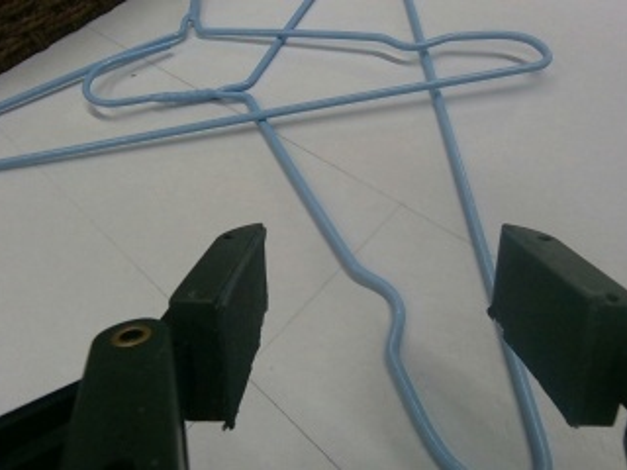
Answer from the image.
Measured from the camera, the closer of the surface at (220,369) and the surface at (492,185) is the surface at (220,369).
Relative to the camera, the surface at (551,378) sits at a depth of 77 mm.
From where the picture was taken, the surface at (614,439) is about 117 mm away.
